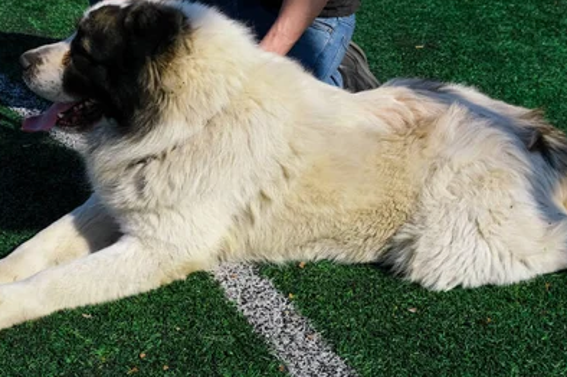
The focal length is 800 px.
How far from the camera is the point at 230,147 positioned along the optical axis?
3.33 m

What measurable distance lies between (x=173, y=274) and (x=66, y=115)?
2.76ft

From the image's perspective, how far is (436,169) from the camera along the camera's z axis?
3544mm

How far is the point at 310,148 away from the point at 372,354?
0.89 m

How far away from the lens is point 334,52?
462 centimetres

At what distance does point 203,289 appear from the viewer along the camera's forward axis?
352 centimetres

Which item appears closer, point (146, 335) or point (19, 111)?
point (146, 335)

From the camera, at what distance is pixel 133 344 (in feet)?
10.4

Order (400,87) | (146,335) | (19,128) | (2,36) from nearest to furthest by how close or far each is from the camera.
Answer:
(146,335) < (400,87) < (19,128) < (2,36)

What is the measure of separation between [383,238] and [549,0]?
4.11m

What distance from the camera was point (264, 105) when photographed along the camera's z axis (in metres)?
3.37

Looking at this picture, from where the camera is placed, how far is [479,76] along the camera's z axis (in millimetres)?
5550

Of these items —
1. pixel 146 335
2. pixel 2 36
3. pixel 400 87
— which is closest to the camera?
pixel 146 335

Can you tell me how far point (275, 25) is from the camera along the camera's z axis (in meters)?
4.05

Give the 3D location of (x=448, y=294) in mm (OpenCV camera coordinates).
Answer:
(722, 464, 3575)

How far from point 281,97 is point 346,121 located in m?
0.33

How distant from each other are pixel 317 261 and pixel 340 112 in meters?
0.69

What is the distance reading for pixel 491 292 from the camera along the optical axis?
3.59 meters

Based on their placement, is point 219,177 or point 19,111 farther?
point 19,111

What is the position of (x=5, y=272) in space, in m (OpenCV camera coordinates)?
(-1.19, 0.36, 3.38)

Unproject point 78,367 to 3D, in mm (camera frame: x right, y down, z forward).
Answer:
(-782, 684, 3027)

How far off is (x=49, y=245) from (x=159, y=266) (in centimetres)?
55
